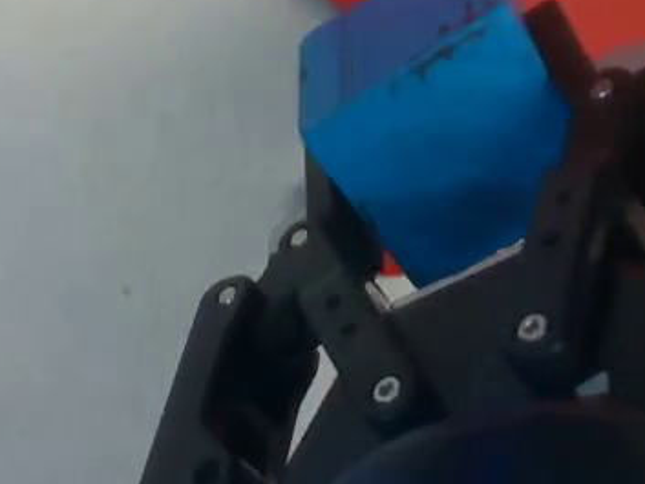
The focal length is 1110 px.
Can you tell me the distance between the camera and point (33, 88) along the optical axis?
0.37 m

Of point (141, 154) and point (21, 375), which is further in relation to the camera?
point (21, 375)

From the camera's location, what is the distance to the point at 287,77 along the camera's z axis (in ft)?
1.23

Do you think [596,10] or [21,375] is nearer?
[596,10]

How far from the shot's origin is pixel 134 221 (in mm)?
398

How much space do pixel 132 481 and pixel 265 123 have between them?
0.564 ft

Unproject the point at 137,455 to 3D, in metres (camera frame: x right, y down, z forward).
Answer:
(-0.076, 0.088, 0.454)

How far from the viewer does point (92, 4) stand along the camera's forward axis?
0.36 meters

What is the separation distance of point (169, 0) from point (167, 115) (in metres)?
0.04

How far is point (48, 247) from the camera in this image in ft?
1.32

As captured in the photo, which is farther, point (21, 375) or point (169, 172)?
point (21, 375)

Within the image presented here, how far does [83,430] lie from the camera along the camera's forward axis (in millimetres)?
445

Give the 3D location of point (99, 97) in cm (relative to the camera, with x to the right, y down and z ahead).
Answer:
(-7.5, -4.9, 37.3)

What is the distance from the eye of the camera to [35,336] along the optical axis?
421 millimetres

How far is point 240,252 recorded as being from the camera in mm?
408

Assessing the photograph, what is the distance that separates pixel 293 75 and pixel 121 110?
6.0cm
